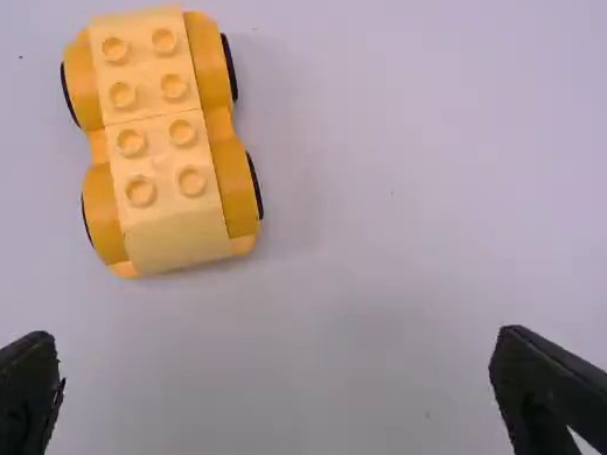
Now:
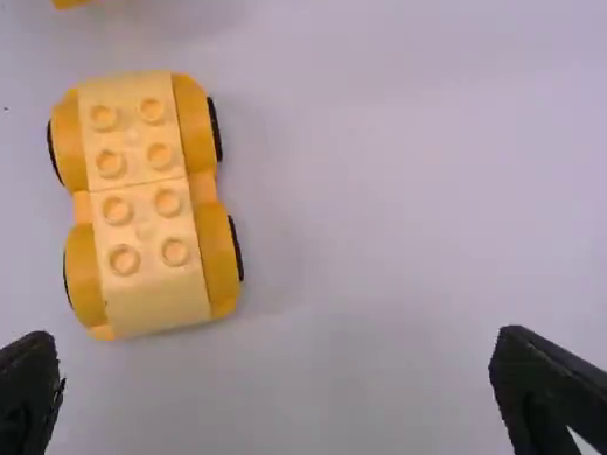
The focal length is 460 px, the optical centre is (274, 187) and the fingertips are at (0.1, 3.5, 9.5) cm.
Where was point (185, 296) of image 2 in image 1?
[203, 230]
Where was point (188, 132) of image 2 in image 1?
[202, 66]
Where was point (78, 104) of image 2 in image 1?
[90, 38]
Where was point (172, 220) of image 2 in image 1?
[188, 151]
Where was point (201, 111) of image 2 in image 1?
[214, 46]
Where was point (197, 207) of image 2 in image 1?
[213, 143]
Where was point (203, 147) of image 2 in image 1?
[218, 82]
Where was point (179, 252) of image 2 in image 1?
[196, 183]
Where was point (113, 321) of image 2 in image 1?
[132, 255]
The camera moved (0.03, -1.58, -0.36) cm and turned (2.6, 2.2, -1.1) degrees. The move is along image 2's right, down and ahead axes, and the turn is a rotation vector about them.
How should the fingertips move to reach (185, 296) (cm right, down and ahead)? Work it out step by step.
In image 1: (203, 230)
Lens distortion: small
Without the rotation = (203, 230) rotated by (-2.6, -2.2, 1.1) degrees = (183, 250)
Parallax in y = 250 - 296 = -46 px
Pixels from centre = 250 - 187 = 63 px
Depth = (focal length * move down - pixels from centre * move ahead) / parallax = (460 * (-1.58) - 63 * (-0.36)) / (-46) = (-726.8 - (-22.68)) / (-46) = -704.12 / (-46) = 15.3 cm
Right of the camera = (x - centre x) * depth / focal length = (185 - 274) * 15.3 / 460 = -3.0 cm
Down from the camera = (y - centre y) * depth / focal length = (296 - 187) * 15.3 / 460 = 3.6 cm
Offset = (right, down, depth) - fingertips = (-3.0, 3.6, 15.3) - (0.1, 3.5, 9.5) = (-3.1, 0.1, 5.8) cm
Is that point where the fingertips would close? no
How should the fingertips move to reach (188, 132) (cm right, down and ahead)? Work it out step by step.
In image 1: (202, 66)
Lens distortion: small
Without the rotation = (202, 66) rotated by (-2.6, -2.2, 1.1) degrees = (187, 86)
Parallax in y = 86 - 132 = -46 px
Pixels from centre = 86 - 187 = -101 px
Depth = (focal length * move down - pixels from centre * move ahead) / parallax = (460 * (-1.58) - (-101) * (-0.36)) / (-46) = (-726.8 - 36.36) / (-46) = -763.16 / (-46) = 16.6 cm
Right of the camera = (x - centre x) * depth / focal length = (188 - 274) * 16.6 / 460 = -3.1 cm
Down from the camera = (y - centre y) * depth / focal length = (132 - 187) * 16.6 / 460 = -2.0 cm
Offset = (right, down, depth) - fingertips = (-3.1, -2.0, 16.6) - (0.1, 3.5, 9.5) = (-3.2, -5.5, 7.1) cm
Is that point where the fingertips would close? no
